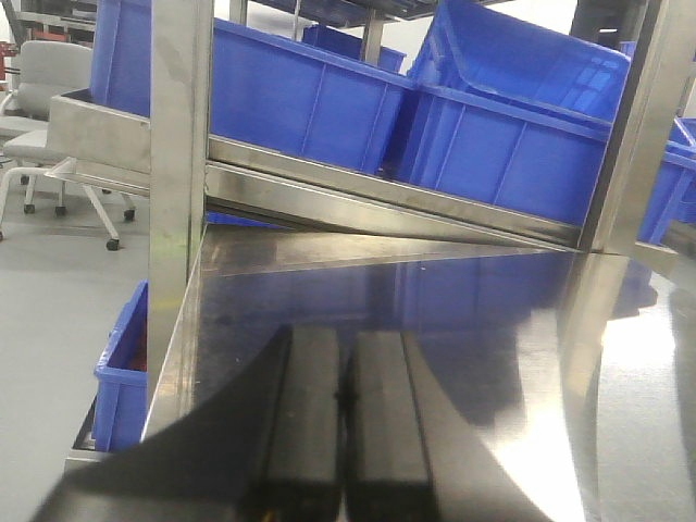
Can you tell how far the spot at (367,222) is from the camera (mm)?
726 millimetres
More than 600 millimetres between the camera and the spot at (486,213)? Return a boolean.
True
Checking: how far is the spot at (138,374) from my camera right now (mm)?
967 millimetres
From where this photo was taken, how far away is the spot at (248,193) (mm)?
681 millimetres
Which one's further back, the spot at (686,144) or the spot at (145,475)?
The spot at (686,144)
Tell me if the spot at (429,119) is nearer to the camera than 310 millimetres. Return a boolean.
False
